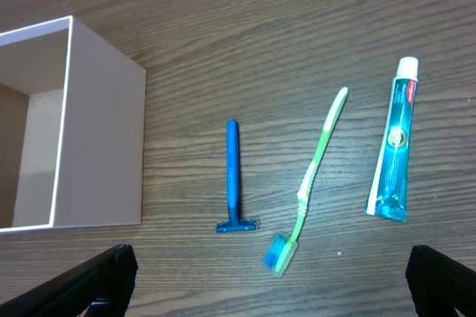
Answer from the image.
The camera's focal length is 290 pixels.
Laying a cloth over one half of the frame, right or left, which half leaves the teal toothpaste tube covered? right
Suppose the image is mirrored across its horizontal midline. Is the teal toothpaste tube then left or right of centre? right
